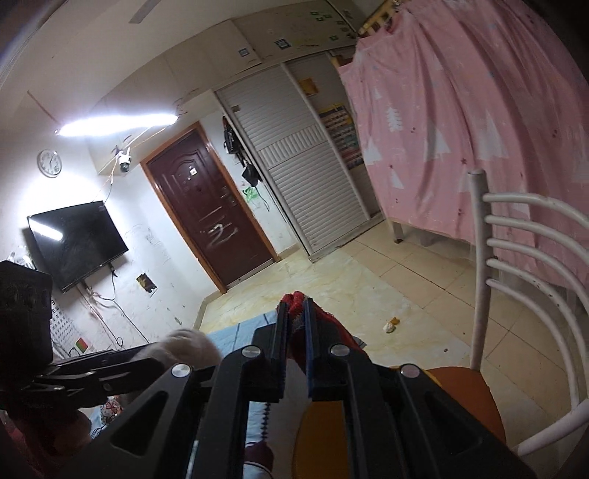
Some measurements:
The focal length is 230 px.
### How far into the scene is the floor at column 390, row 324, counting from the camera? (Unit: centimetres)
About 112.9 centimetres

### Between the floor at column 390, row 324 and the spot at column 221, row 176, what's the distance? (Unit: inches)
About 93.9 inches

